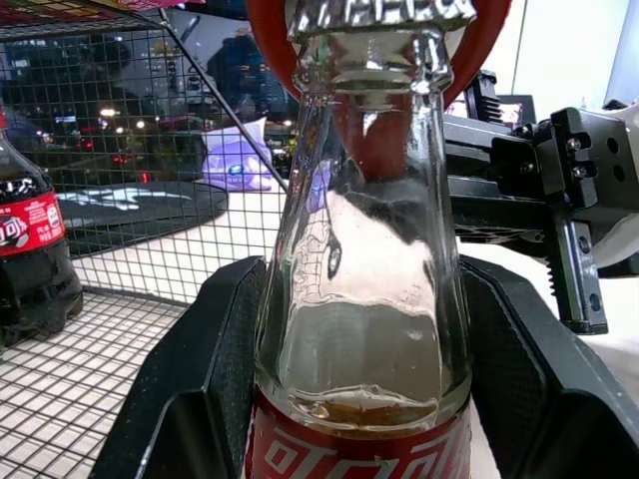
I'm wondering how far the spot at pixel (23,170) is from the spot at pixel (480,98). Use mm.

About 276 millimeters

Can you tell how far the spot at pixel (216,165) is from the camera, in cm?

About 68.9 centimeters

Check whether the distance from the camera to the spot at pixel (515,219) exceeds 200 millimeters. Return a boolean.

False

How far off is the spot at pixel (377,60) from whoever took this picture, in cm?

About 7.1 centimeters

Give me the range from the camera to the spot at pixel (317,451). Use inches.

About 2.7 inches

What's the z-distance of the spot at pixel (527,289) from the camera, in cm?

About 7.7 centimeters

